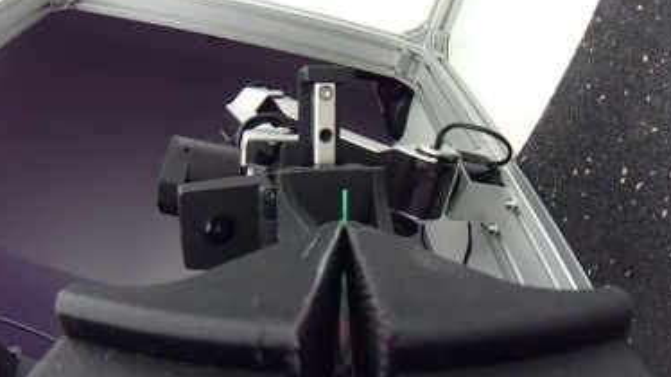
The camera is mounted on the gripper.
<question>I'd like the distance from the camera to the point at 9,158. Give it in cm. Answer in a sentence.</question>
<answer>The distance from the camera to the point at 9,158 is 136.3 cm.</answer>
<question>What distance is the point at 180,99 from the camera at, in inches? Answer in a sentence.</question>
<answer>The camera sees the point at 180,99 at a depth of 83.3 in.</answer>
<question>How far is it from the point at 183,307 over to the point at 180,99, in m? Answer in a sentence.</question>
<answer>distance from the point at 183,307 to the point at 180,99 is roughly 2.289 m</answer>
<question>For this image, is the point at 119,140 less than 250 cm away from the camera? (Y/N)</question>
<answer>Y</answer>
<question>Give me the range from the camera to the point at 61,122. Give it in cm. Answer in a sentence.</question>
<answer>The point at 61,122 appears at a camera distance of 163.5 cm.</answer>
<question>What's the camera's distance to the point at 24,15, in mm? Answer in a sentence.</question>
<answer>The distance from the camera to the point at 24,15 is 498 mm.</answer>
